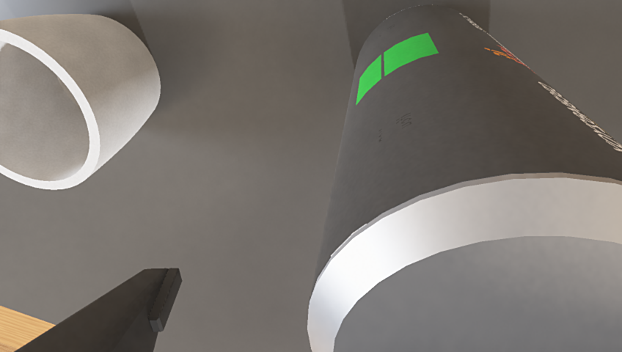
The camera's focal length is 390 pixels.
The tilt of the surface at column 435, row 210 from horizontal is 45 degrees.
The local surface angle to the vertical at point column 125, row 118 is 3 degrees.
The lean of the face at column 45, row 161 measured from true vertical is 2 degrees.
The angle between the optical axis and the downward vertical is 32 degrees.
